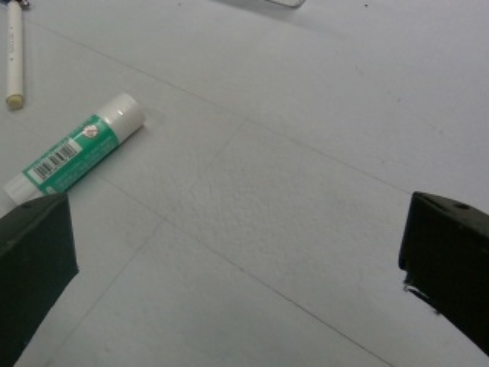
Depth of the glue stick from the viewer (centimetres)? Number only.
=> 20.4
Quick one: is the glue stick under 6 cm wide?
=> yes
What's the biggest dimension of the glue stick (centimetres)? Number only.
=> 9.7
